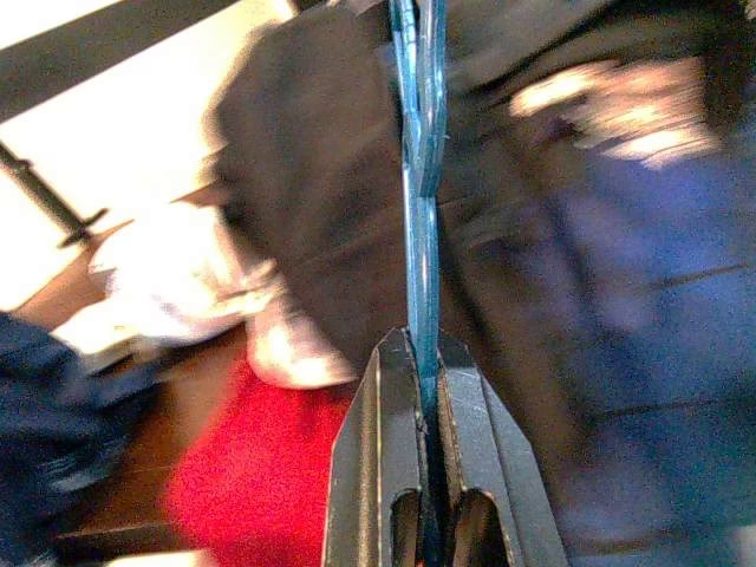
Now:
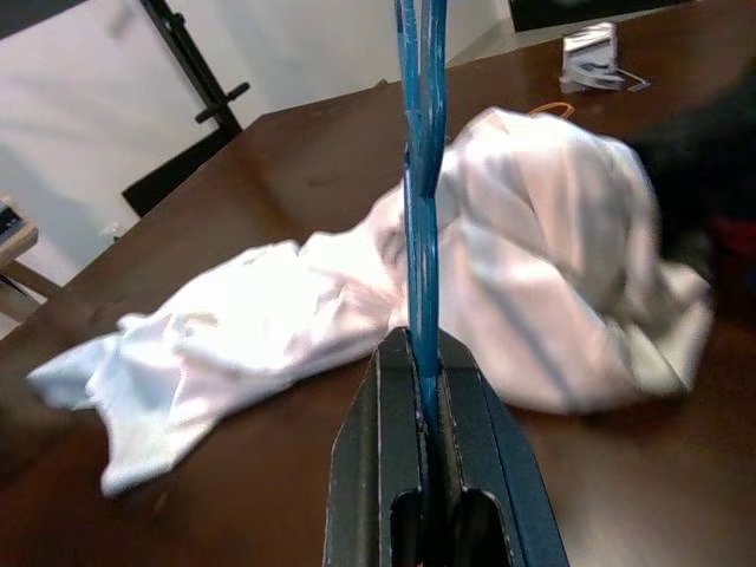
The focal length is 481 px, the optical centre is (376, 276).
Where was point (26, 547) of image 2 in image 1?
out of view
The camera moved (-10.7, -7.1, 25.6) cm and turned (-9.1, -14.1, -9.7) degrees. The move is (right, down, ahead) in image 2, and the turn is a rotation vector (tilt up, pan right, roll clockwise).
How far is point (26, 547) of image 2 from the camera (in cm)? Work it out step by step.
Match in image 1: out of view, so can't triangulate
Estimated depth ≈ 28.7 cm
